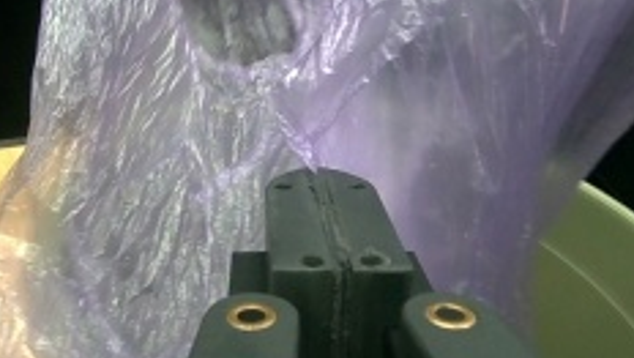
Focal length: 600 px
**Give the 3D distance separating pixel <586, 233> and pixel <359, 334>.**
It comes to 19.7cm.

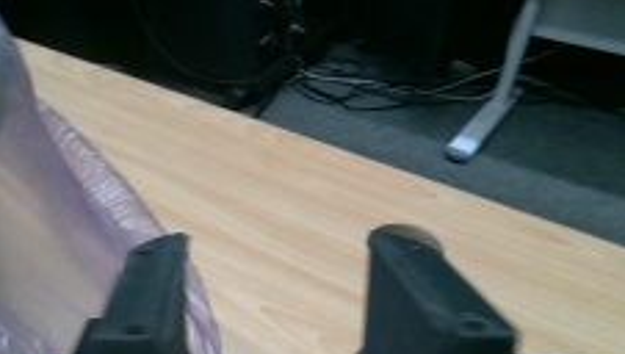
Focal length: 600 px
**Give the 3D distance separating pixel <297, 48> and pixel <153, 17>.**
It comes to 53.3cm.

